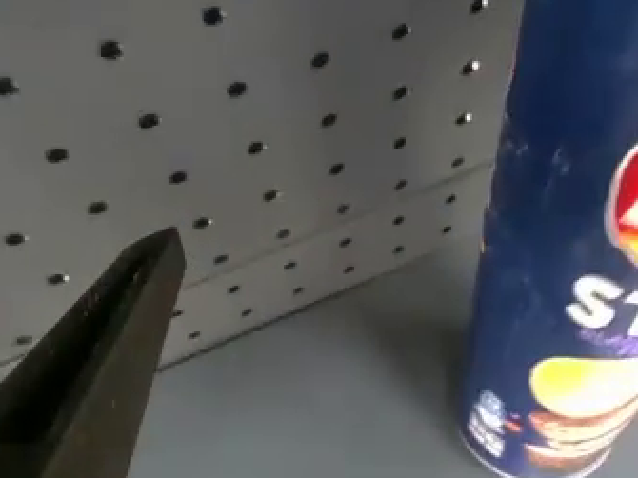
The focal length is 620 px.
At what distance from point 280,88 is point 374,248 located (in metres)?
0.111

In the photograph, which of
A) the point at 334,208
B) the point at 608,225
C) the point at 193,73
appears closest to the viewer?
the point at 608,225

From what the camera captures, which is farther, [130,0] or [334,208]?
[334,208]

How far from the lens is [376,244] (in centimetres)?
27.5

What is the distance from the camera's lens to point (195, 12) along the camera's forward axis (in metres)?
0.151

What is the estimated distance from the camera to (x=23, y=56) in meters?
0.144

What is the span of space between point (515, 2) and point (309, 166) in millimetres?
81

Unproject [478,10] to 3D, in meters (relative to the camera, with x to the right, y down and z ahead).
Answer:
(0.047, -0.066, 0.186)

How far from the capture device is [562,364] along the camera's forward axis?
160mm

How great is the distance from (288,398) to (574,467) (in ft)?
0.384

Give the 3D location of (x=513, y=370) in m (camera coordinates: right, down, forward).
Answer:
(0.056, 0.038, 0.177)

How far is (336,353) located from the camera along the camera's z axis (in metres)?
0.277

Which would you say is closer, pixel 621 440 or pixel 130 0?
pixel 130 0

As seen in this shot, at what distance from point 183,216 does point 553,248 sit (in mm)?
120

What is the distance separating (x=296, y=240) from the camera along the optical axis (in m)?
0.248

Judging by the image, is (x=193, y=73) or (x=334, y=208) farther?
(x=334, y=208)

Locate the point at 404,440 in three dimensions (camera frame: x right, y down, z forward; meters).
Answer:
(0.035, 0.083, 0.253)

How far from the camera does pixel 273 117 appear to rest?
0.190 m

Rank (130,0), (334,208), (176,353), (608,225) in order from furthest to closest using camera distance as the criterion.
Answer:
1. (176,353)
2. (334,208)
3. (130,0)
4. (608,225)

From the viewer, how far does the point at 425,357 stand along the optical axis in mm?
272

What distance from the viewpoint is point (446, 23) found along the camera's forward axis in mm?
186

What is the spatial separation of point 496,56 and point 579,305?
9.8 centimetres

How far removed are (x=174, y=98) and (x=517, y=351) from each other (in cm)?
11.3
